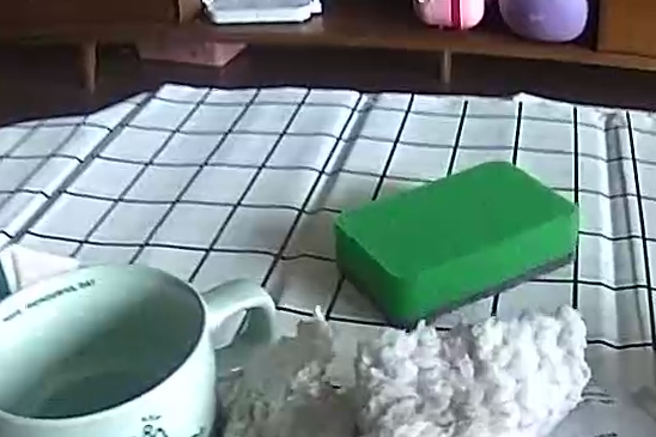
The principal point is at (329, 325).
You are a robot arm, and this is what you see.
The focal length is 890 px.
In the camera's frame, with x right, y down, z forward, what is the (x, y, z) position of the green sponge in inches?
2.3, -1.4, 15.4

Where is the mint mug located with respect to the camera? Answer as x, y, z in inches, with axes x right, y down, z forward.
-3.3, 0.7, 12.9

